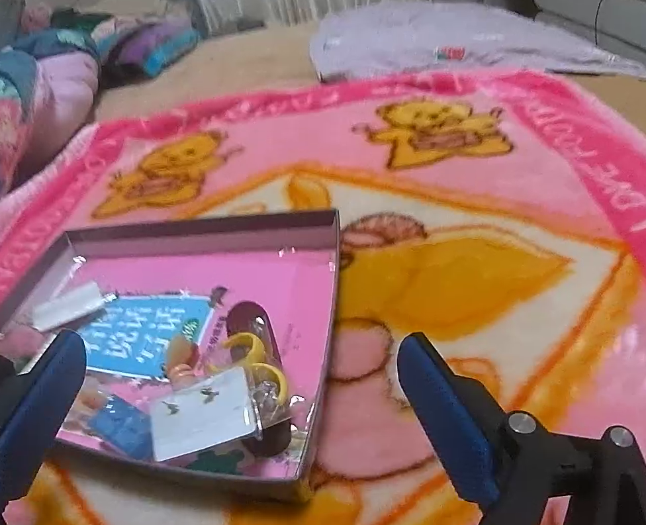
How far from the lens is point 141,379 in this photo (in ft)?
0.869

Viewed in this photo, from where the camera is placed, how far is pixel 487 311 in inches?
10.92

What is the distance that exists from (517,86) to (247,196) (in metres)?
0.493

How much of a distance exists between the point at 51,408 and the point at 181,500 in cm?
15.7

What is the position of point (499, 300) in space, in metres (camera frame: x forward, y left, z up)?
(0.283, -0.133, -0.030)

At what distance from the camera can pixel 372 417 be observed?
9.21 inches

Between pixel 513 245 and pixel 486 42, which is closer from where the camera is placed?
pixel 513 245

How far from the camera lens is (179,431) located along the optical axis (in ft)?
0.646

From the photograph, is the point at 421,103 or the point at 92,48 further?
the point at 92,48

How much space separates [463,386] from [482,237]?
0.892 feet

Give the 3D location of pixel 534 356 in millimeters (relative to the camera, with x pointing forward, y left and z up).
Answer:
(241, -144, -64)

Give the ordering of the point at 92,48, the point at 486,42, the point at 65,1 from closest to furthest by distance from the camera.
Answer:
1. the point at 486,42
2. the point at 92,48
3. the point at 65,1

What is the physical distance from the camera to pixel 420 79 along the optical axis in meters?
0.619

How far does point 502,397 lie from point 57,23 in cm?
227.7

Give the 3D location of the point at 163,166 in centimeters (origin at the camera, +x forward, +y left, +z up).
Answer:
(54.6, 22.9, 13.9)

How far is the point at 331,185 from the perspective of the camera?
0.436 metres

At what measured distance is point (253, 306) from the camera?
281 mm

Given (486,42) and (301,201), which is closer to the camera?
(301,201)

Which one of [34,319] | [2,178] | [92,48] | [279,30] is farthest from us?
[279,30]

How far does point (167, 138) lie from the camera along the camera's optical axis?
0.628 metres

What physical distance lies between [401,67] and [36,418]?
30.41 inches

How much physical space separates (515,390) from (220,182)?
39.5 cm

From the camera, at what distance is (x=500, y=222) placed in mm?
346
